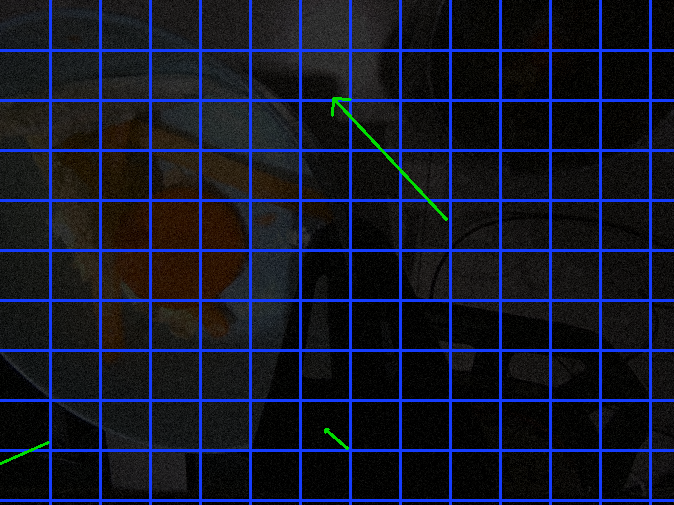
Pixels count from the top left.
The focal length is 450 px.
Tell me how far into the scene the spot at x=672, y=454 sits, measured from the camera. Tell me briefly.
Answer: The depth is 88.2 cm.
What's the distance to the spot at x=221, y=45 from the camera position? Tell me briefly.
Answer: Roughly 67.6 cm.
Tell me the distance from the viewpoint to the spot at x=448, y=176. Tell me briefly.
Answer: Its depth is about 72.2 cm.
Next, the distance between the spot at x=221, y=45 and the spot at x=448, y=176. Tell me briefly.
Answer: Just about 40.0 cm.
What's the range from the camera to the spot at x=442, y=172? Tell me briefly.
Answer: 72.0 cm.
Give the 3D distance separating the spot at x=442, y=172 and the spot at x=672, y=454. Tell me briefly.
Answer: It's about 70.3 cm.
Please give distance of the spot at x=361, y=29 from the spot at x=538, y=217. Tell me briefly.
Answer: roughly 39.2 cm
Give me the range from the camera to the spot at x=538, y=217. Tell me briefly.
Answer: I'd say 73.1 cm.
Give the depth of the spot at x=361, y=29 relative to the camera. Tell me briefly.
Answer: Around 65.0 cm.
